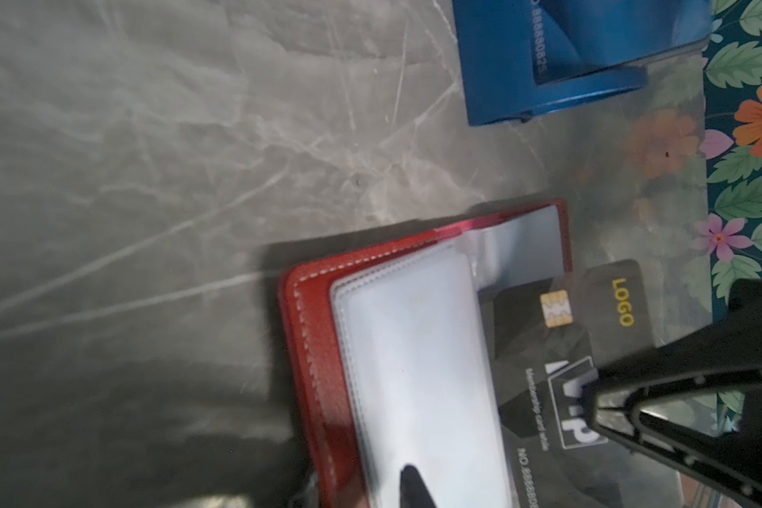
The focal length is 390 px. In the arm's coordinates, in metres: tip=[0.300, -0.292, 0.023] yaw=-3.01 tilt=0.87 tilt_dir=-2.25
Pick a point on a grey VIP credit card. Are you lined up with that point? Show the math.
Grey VIP credit card: at (568, 323)
Where the gripper would land if lowered vertically: (358, 478)
Offset right in the picture ≈ 0.074 m
Offset up in the picture ≈ 0.035 m
Picture right, in the arm's axes = (cos(yaw), sin(yaw)) = (cos(-3.01), sin(-3.01)) = (-0.991, -0.131)
Picture up, in the arm's axes = (-sin(yaw), cos(yaw)) = (0.131, -0.991)
Move = offset right * picture right + offset up * picture up = 0.074 * (-0.991, -0.131) + 0.035 * (0.131, -0.991) = (-0.069, -0.044) m
Target = tip + move = (0.300, -0.292) + (-0.069, -0.044) = (0.231, -0.336) m
Length of the move = sqrt((-0.069)^2 + (-0.044)^2) = 0.082 m
Lined up (within 0.02 m)? 0.082 >= 0.02, so no
